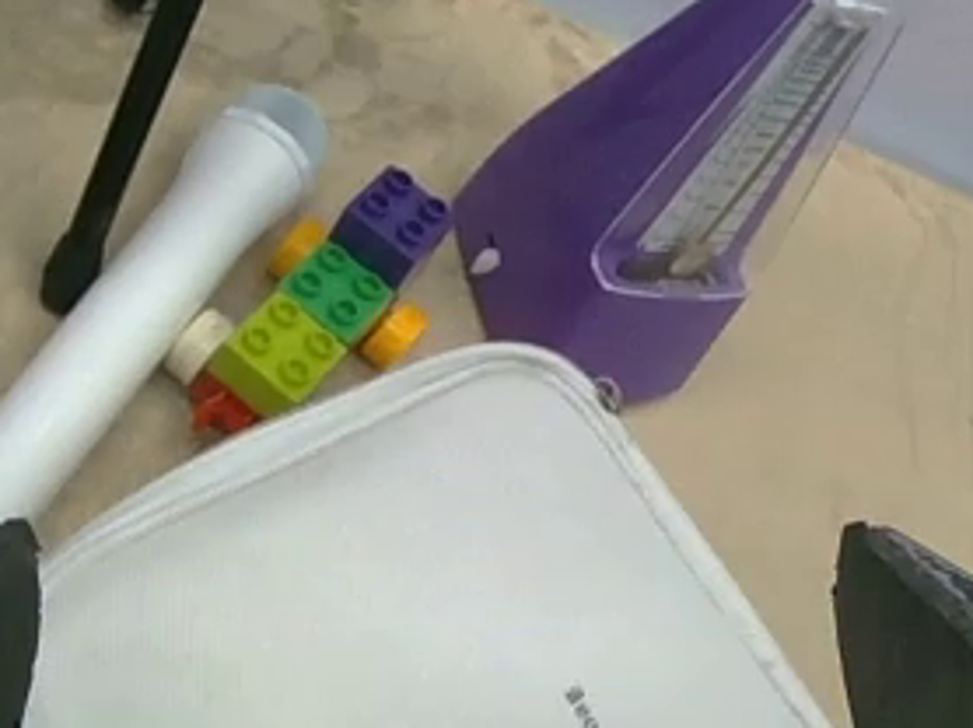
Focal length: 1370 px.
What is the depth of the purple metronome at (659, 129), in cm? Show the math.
Actual size ≈ 9.5 cm
Endpoints: (589, 77), (786, 223)
Size in the image = sqrt((786 - 589)^2 + (223 - 77)^2) = 245 px
Distance from the camera = focal length * actual size / size in the image = 1370 * 9.5 / 245 = 53.1 cm
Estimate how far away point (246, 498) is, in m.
0.36
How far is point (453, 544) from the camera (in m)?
0.39
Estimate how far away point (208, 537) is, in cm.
34.9
